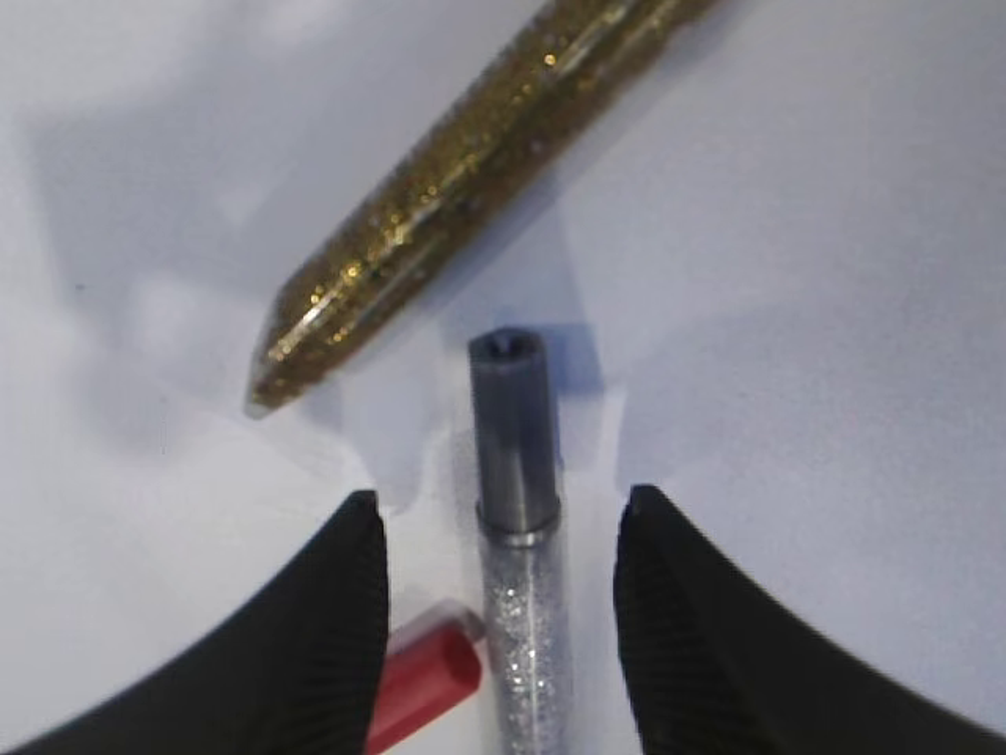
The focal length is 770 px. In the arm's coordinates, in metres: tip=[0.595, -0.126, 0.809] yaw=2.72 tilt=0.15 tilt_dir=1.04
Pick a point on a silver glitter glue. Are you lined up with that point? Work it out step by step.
Silver glitter glue: pixel (519, 519)
Going straight down, the gripper lands at: (499, 510)
Offset right in the image ≈ 0.003 m
Offset up in the image ≈ 0.001 m
Image right, in the arm's axes = (cos(yaw), sin(yaw)) = (cos(2.72), sin(2.72)) = (-0.912, 0.409)
Image up, in the arm's axes = (-sin(yaw), cos(yaw)) = (-0.409, -0.912)
Move = offset right · image right + offset up · image up = 0.003 · (-0.912, 0.409) + 0.001 · (-0.409, -0.912) = (-0.003, 0.000) m
New position = tip + move = (0.595, -0.126) + (-0.003, 0.000) = (0.592, -0.126) m
Length of the move = √((-0.003)² + 0.000²) = 0.003 m
Lined up (within 0.02 m)? 0.003 < 0.02, so yes
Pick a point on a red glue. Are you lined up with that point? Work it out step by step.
Red glue: pixel (420, 683)
Going straight down, the gripper lands at: (499, 510)
Offset right in the image ≈ -0.014 m
Offset up in the image ≈ -0.040 m
Image right, in the arm's axes = (cos(yaw), sin(yaw)) = (cos(2.72), sin(2.72)) = (-0.912, 0.409)
Image up, in the arm's axes = (-sin(yaw), cos(yaw)) = (-0.409, -0.912)
Move = offset right · image right + offset up · image up = -0.014 · (-0.912, 0.409) + (-0.040) · (-0.409, -0.912) = (0.029, 0.031) m
New position = tip + move = (0.595, -0.126) + (0.029, 0.031) = (0.624, -0.095) m
Length of the move = √(0.029² + 0.031²) = 0.042 m
Lined up (within 0.02 m)? 0.042 ≥ 0.02, so no
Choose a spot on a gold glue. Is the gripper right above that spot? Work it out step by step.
Gold glue: pixel (455, 175)
Going straight down, the gripper lands at: (499, 510)
Offset right in the image ≈ -0.006 m
Offset up in the image ≈ 0.053 m
Image right, in the arm's axes = (cos(yaw), sin(yaw)) = (cos(2.72), sin(2.72)) = (-0.912, 0.409)
Image up, in the arm's axes = (-sin(yaw), cos(yaw)) = (-0.409, -0.912)
Move = offset right · image right + offset up · image up = -0.006 · (-0.912, 0.409) + 0.053 · (-0.409, -0.912) = (-0.016, -0.051) m
New position = tip + move = (0.595, -0.126) + (-0.016, -0.051) = (0.579, -0.177) m
Length of the move = √((-0.016)² + (-0.051)²) = 0.053 m
Lined up (within 0.02 m)? 0.053 ≥ 0.02, so no
